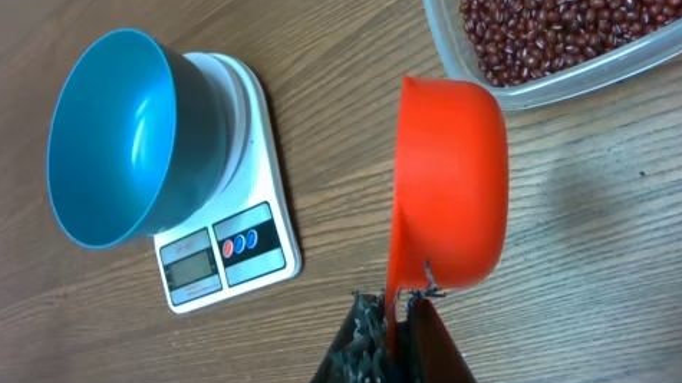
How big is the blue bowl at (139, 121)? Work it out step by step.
Physical size ≈ 16.0 cm
Edge pixels: (77, 241), (184, 58)
Size in the image = √((184 − 77)² + (241 − 58)²) = 212 px
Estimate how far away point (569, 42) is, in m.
0.253
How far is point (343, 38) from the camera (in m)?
0.385
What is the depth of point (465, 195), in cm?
9.4
